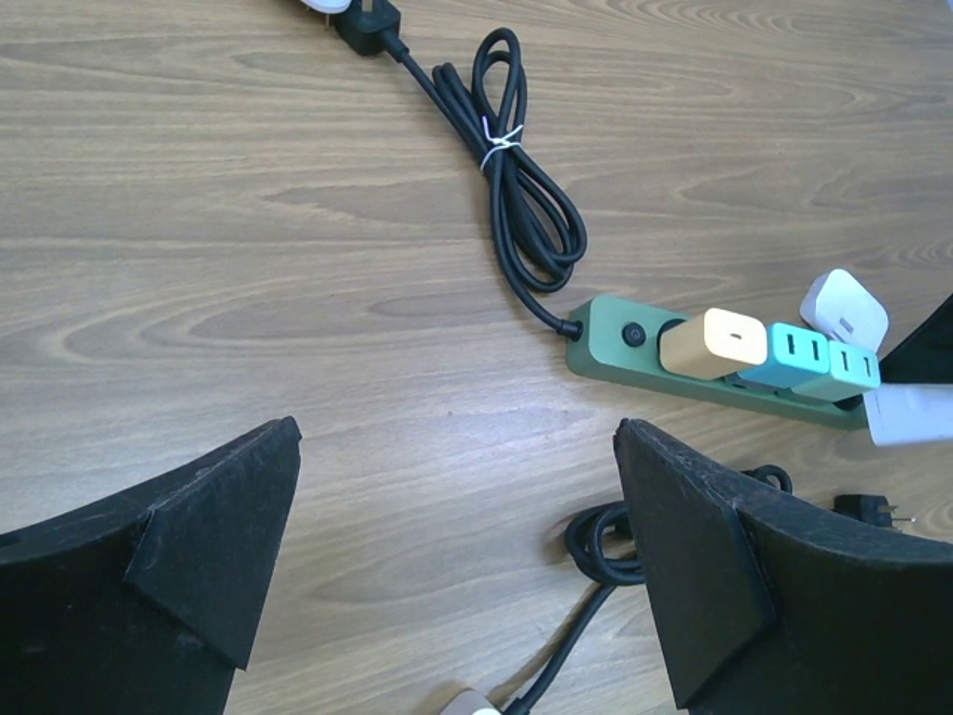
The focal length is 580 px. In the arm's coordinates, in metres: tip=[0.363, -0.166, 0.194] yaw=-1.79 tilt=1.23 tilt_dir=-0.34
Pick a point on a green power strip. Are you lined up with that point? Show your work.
Green power strip: at (600, 356)
Going straight down, the gripper lands at: (365, 496)
Offset right in the picture ≈ 0.129 m
Offset up in the picture ≈ 0.081 m
Picture right, in the arm's axes = (cos(yaw), sin(yaw)) = (cos(-1.79), sin(-1.79)) = (-0.217, -0.976)
Picture up, in the arm's axes = (-sin(yaw), cos(yaw)) = (0.976, -0.217)
Move = offset right × picture right + offset up × picture up = 0.129 × (-0.217, -0.976) + 0.081 × (0.976, -0.217) = (0.051, -0.143) m
Target = tip + move = (0.363, -0.166) + (0.051, -0.143) = (0.414, -0.309) m
Distance to move = √(0.051² + (-0.143)²) = 0.152 m
Lined up (within 0.02 m)? 0.152 ≥ 0.02, so no
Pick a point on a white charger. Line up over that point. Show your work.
White charger: at (839, 306)
Going straight down, the gripper lands at: (365, 496)
Offset right in the picture ≈ 0.345 m
Offset up in the picture ≈ 0.147 m
Picture right, in the arm's axes = (cos(yaw), sin(yaw)) = (cos(-1.79), sin(-1.79)) = (-0.217, -0.976)
Picture up, in the arm's axes = (-sin(yaw), cos(yaw)) = (0.976, -0.217)
Move = offset right × picture right + offset up × picture up = 0.345 × (-0.217, -0.976) + 0.147 × (0.976, -0.217) = (0.069, -0.369) m
Target = tip + move = (0.363, -0.166) + (0.069, -0.369) = (0.432, -0.535) m
Distance to move = √(0.069² + (-0.369)²) = 0.375 m
Already lined up (within 0.02 m)? 0.375 ≥ 0.02, so no
